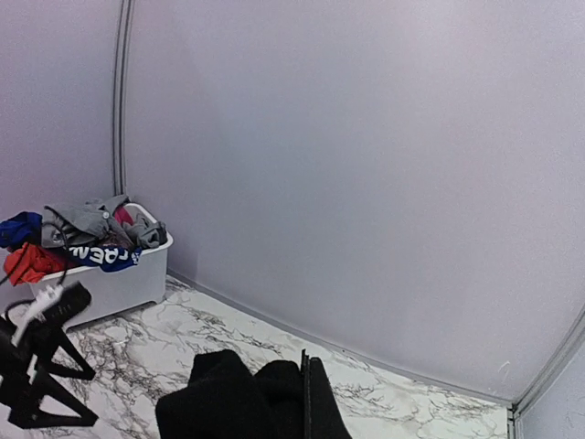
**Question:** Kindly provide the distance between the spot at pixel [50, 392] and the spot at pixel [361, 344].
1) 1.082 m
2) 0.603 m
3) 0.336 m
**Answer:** 2

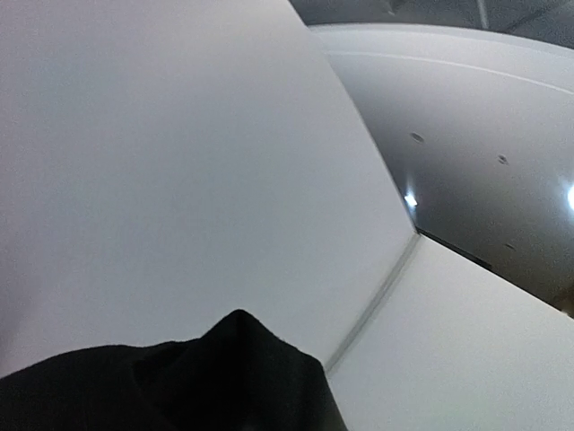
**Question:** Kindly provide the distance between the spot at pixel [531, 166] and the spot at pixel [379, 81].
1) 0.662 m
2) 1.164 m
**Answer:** 2

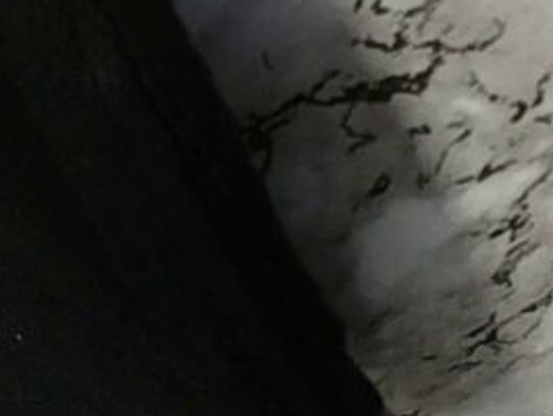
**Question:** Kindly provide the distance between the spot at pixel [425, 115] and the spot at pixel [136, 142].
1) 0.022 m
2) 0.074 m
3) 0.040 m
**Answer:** 3

